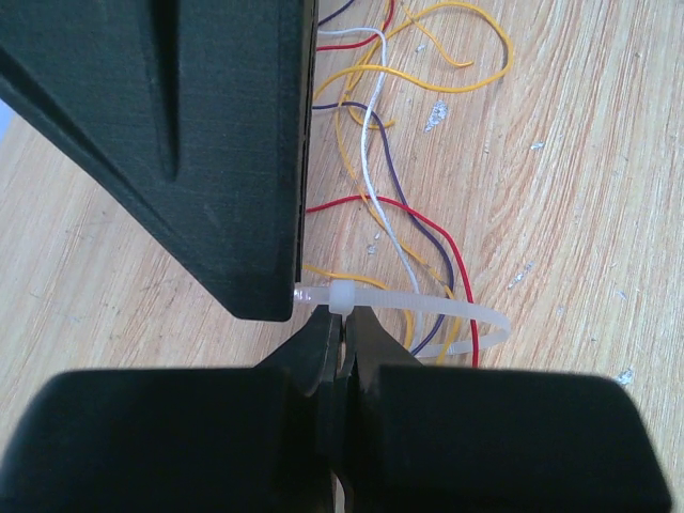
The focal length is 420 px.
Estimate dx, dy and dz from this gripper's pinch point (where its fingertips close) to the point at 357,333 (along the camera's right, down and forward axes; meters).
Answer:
(0.010, 0.000, -0.049)

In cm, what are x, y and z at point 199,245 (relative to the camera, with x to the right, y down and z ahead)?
(-2.8, -0.2, 8.2)

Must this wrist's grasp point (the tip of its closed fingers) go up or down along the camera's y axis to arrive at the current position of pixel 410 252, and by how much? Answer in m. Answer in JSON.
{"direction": "up", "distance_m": 0.020}

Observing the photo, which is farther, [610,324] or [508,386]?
[610,324]

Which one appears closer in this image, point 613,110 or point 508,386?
point 508,386

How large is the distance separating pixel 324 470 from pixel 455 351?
0.117 metres

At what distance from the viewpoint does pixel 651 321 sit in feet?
0.470

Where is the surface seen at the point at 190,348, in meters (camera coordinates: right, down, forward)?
(-0.089, 0.053, 0.244)

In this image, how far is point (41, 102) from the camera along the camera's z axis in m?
0.065

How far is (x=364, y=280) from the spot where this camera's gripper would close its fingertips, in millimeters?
55

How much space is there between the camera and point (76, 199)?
1.183ft

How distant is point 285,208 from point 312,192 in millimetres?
156

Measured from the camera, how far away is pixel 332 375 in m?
0.078

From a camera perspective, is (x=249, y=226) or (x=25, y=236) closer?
(x=249, y=226)

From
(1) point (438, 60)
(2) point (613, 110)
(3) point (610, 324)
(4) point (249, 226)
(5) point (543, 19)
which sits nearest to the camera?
(4) point (249, 226)

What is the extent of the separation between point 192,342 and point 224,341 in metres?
0.025

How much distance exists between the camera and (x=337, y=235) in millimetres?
218

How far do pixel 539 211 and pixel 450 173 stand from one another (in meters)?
0.044

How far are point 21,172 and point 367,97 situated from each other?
1.306 ft

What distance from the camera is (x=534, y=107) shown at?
0.186m

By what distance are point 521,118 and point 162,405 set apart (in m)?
0.197

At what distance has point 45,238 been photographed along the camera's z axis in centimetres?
36.7

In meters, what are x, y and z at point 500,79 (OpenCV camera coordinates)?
(0.076, -0.085, 0.198)

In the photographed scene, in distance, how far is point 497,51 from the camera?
204 millimetres

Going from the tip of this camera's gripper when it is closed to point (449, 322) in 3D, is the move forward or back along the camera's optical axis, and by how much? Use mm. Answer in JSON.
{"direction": "forward", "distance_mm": 27}

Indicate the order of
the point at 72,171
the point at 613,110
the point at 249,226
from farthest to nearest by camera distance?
the point at 72,171
the point at 613,110
the point at 249,226

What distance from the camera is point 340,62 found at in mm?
253
